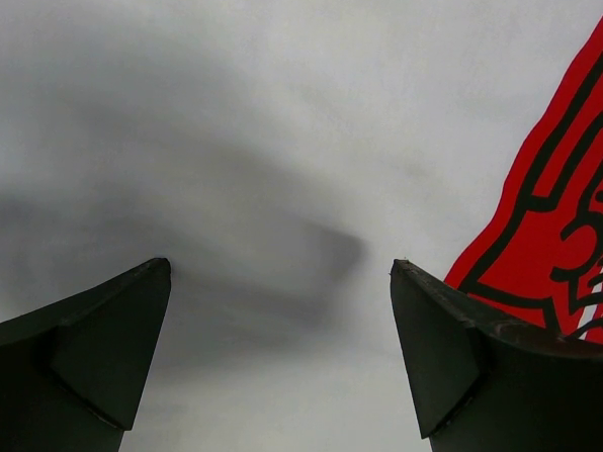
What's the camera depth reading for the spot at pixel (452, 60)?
Around 15 cm.

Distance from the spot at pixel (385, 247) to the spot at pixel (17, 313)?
Around 15 cm, point to point.

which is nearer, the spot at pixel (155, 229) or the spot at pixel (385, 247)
The spot at pixel (155, 229) sits closer.

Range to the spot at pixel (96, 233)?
Close to 14 cm.

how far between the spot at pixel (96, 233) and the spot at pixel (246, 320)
Approximately 7 cm.

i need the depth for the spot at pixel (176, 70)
Estimated at 12 cm.

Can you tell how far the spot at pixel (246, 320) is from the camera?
Looks like 17 cm.

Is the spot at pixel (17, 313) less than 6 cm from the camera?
No

